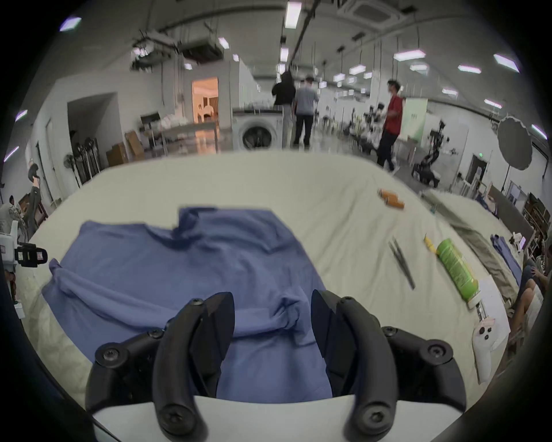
**Identify the one closer to the camera: the surface at column 204, row 176 or the surface at column 306, row 127.
A. the surface at column 204, row 176
B. the surface at column 306, row 127**
A

**Identify the one closer to the camera: the surface at column 239, row 240 or the surface at column 380, row 128.
A. the surface at column 239, row 240
B. the surface at column 380, row 128**
A

**Identify the one closer to the camera: the surface at column 212, row 211 or the surface at column 219, row 116.
A. the surface at column 212, row 211
B. the surface at column 219, row 116**
A

**Kindly provide the distance between the surface at column 204, row 176 and the surface at column 239, row 240.
A. 1.3 feet
B. 0.9 feet**
A

**is the surface at column 295, row 142 further away than 8 feet from cam
A. Yes
B. No**
A

**Based on this photo, what's the distance between the surface at column 380, row 128 and the surface at column 212, row 211?
A. 16.4 feet
B. 10.0 feet**
A

**How far does the surface at column 306, row 127 sit from the surface at column 295, row 142?
A. 5.9 feet
B. 1.5 feet
C. 2.9 feet
D. 0.7 feet**
B

